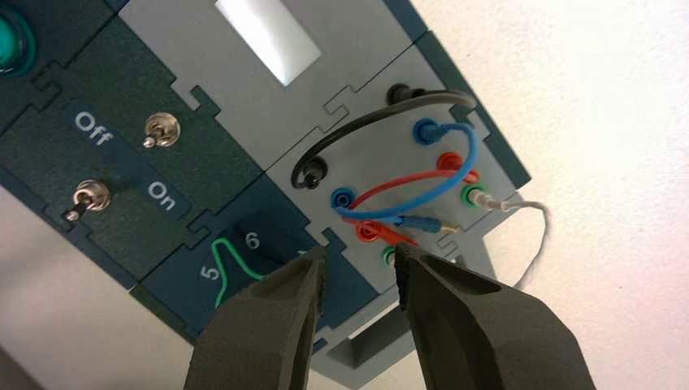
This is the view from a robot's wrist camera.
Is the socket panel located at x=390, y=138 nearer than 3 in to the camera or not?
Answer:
No.
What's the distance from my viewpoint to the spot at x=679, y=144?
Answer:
278 mm.
